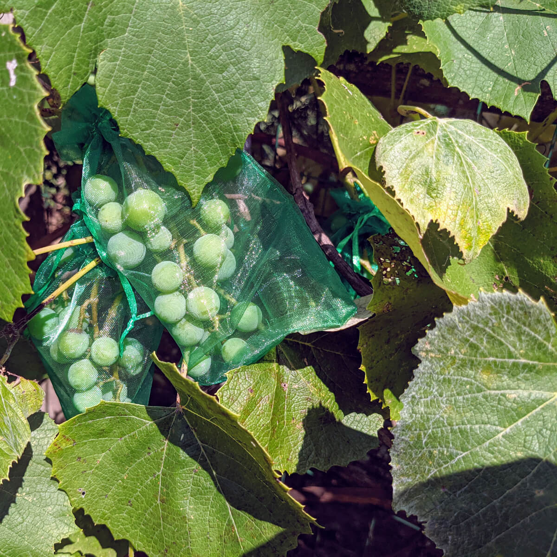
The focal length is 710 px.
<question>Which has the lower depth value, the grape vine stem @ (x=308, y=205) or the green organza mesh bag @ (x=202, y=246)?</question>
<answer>green organza mesh bag</answer>
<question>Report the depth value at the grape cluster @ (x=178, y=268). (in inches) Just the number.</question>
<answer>11.5</answer>
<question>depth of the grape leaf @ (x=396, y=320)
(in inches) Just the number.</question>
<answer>12.4</answer>
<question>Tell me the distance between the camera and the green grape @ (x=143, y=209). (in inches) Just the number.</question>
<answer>11.1</answer>
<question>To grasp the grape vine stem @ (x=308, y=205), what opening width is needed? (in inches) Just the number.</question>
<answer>0.2</answer>
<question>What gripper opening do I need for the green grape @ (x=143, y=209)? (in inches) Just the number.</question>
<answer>0.7</answer>
